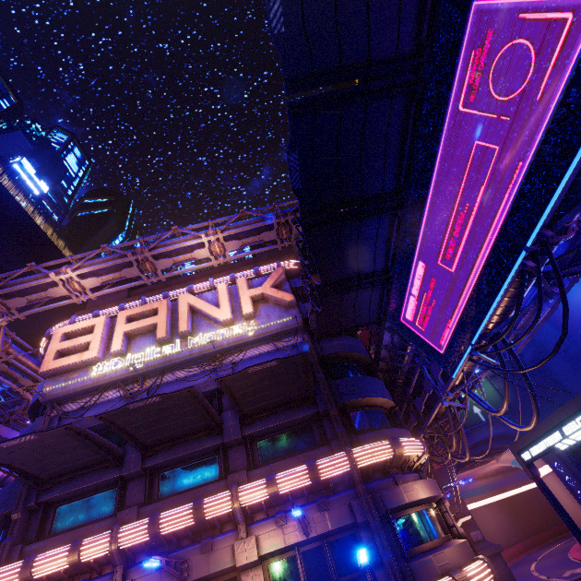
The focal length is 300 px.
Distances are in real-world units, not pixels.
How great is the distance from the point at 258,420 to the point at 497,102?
15.4 meters

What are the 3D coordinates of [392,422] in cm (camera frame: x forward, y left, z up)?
(1676, -580, -756)

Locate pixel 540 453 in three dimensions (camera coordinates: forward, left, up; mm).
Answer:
(8786, -7481, -4876)

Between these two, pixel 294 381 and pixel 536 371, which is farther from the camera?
pixel 536 371

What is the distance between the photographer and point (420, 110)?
9522mm

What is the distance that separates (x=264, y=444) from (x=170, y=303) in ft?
35.8

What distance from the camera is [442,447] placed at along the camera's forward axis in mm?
19160

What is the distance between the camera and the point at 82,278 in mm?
20643

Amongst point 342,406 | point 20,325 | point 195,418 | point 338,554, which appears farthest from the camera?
point 20,325

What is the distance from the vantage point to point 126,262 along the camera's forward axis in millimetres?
20981

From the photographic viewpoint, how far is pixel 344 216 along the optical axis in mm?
12157

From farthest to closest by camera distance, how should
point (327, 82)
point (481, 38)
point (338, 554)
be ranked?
point (338, 554), point (327, 82), point (481, 38)

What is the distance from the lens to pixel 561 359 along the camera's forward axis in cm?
3545

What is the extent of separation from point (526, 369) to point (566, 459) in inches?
1358

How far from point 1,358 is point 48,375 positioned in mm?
10567

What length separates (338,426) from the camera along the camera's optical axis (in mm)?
14412

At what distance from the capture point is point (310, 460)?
1364 centimetres

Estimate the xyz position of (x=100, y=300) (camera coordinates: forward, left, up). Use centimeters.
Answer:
(2597, 1678, -89)

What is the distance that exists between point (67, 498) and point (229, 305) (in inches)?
484

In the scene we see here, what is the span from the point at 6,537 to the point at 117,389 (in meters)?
7.07

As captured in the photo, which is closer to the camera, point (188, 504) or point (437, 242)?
point (437, 242)

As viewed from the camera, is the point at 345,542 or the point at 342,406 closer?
the point at 345,542

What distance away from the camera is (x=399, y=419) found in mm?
16884
